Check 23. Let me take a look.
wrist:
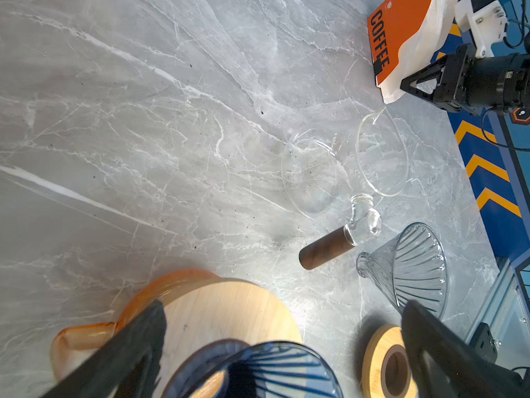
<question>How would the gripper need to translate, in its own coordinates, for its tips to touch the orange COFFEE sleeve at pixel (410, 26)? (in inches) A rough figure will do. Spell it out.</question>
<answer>right: eight inches, then up: four inches, then forward: fourteen inches</answer>
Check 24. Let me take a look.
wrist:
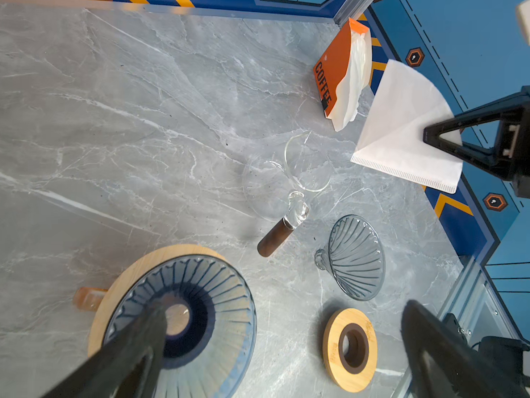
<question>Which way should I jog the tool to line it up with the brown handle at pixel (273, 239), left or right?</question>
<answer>left</answer>
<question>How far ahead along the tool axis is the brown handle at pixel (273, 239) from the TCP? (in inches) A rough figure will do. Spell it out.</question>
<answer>seven inches</answer>
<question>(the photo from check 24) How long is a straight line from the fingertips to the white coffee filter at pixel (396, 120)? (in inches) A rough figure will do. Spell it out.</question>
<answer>nine inches</answer>
